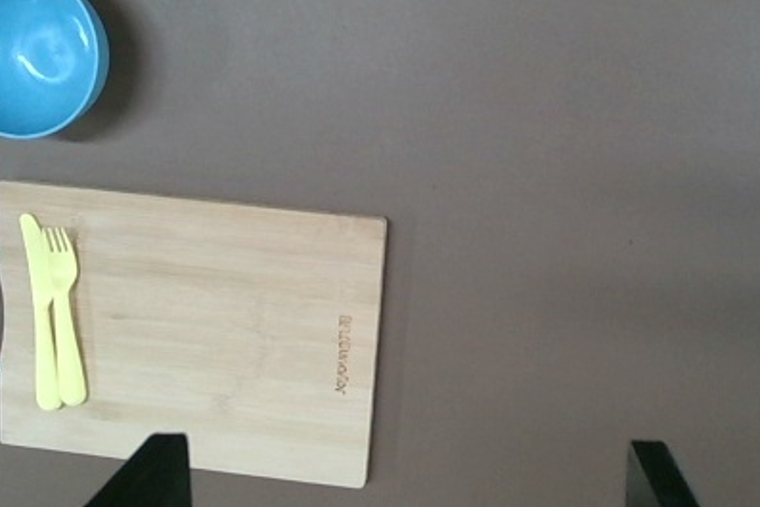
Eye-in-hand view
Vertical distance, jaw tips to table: 17.7 inches.
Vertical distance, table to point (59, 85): 0.7 inches.
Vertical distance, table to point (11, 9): 1.1 inches.
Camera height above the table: 23.7 inches.
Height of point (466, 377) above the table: 0.0 inches.
